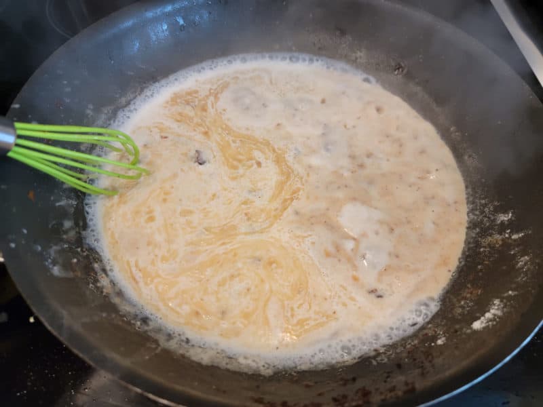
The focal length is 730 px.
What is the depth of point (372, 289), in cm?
42.9
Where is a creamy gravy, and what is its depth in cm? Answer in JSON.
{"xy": [285, 210], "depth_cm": 45.7}
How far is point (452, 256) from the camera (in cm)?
44.5
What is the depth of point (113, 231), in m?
0.446
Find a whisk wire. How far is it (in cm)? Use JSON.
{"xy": [72, 157], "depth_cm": 42.1}
